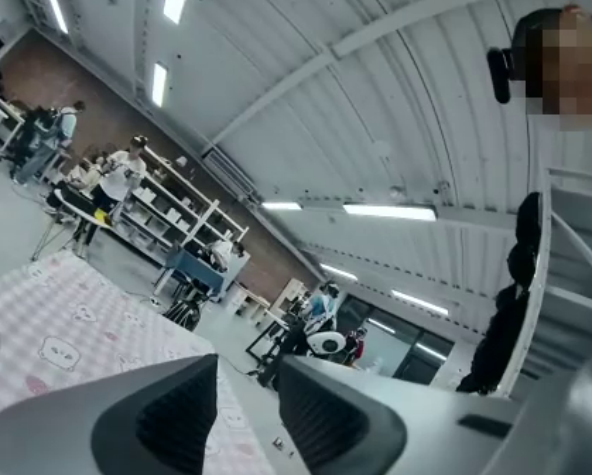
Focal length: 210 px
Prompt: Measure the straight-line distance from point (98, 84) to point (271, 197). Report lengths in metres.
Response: 5.04 m.

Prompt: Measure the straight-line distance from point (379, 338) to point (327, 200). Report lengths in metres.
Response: 3.49 m.

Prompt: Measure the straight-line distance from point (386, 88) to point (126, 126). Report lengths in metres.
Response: 5.03 m.

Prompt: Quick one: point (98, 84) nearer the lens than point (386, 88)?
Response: No.

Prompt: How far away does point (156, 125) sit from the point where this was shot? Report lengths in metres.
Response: 4.01 m.

